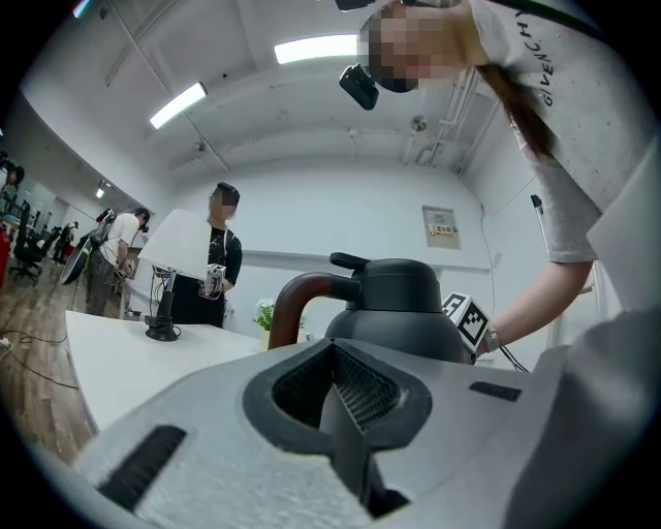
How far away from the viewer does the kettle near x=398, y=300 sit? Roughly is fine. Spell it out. five inches
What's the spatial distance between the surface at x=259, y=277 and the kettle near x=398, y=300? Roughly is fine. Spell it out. seventy-seven inches
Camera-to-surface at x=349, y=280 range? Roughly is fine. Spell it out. five inches
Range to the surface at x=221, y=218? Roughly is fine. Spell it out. thirty-two inches
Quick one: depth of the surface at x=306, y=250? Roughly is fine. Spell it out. sixty-nine inches
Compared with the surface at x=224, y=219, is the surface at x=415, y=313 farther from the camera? no
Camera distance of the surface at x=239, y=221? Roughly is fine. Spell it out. seventy-nine inches
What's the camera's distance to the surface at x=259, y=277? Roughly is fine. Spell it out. seventy-two inches
